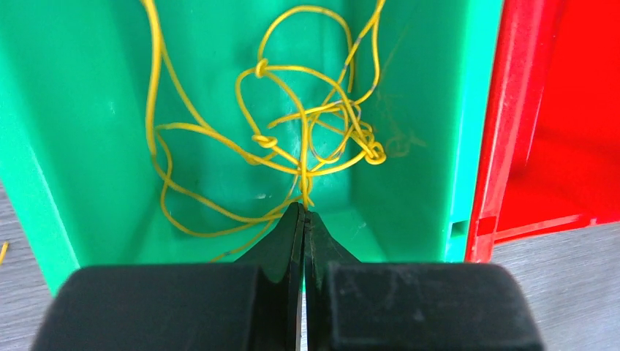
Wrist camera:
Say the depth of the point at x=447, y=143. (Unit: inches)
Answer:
About 4.2 inches.
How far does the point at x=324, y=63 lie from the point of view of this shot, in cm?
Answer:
About 15.8 centimeters.
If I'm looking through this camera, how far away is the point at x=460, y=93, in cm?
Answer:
About 9.8 centimeters.
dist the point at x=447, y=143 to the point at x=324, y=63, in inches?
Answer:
About 3.1 inches.
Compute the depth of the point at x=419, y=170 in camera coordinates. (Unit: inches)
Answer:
About 4.8 inches.
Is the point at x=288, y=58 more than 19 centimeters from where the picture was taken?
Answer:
No.
